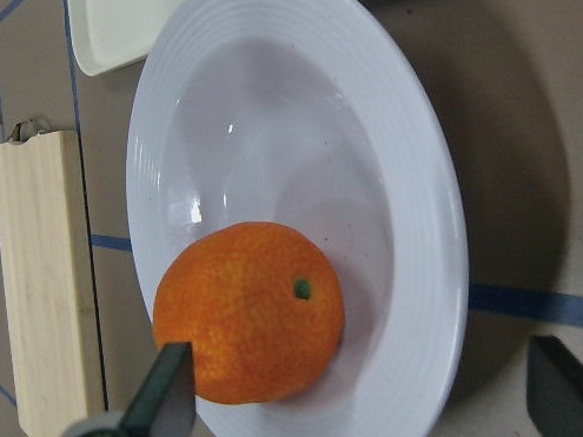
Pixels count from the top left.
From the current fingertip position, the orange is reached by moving four centimetres left, one centimetre up and four centimetres forward.
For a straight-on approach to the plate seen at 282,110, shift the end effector three centimetres left and seven centimetres up.
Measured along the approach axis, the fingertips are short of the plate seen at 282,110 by ten centimetres.
